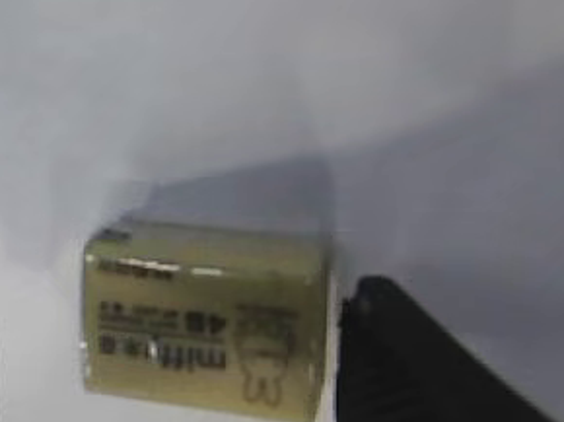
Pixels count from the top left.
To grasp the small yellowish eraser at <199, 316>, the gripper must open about 2.8cm.
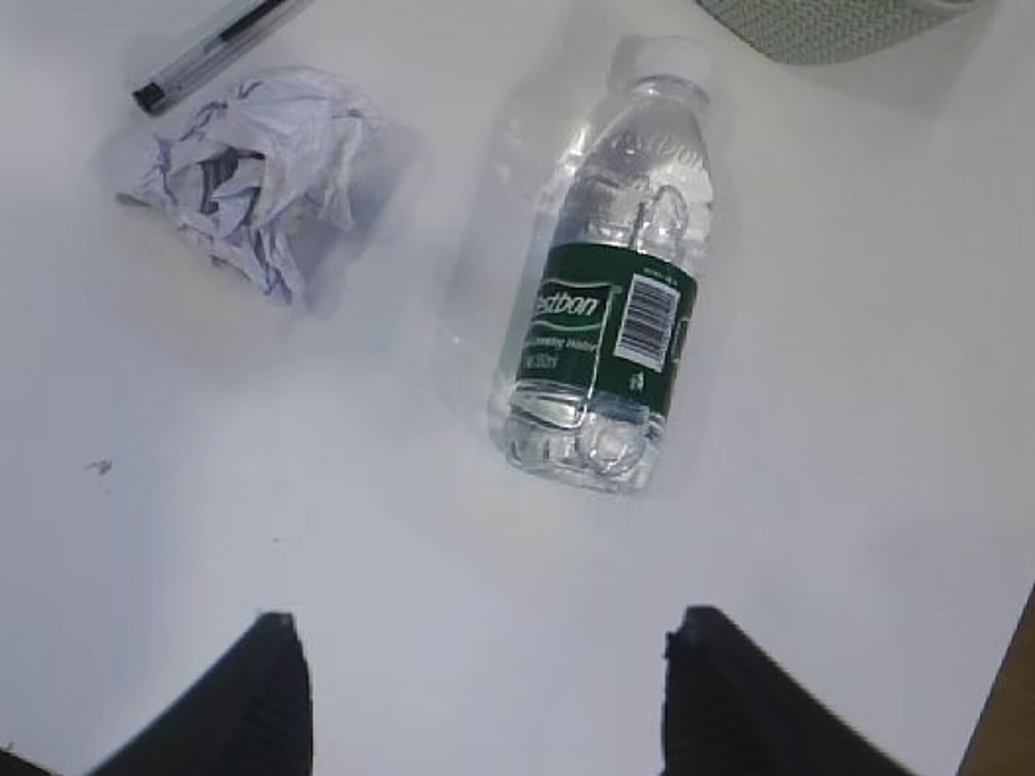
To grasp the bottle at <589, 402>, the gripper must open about 5.5cm.
